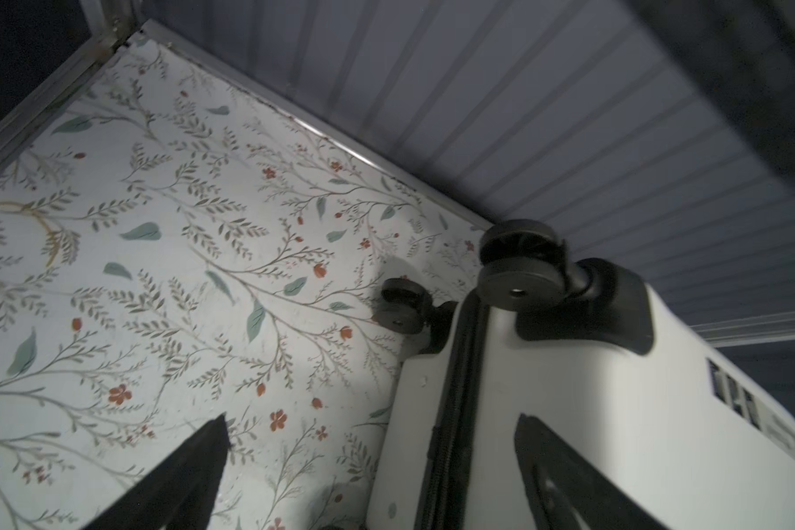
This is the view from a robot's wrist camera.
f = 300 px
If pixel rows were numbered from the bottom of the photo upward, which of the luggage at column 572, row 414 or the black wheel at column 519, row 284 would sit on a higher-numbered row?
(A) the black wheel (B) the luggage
(A) the black wheel
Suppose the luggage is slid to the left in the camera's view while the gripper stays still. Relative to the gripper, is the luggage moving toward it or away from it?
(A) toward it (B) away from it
(A) toward it
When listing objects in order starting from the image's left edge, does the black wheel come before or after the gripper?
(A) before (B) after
(B) after
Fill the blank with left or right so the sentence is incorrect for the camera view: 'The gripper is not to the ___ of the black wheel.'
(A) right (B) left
(B) left
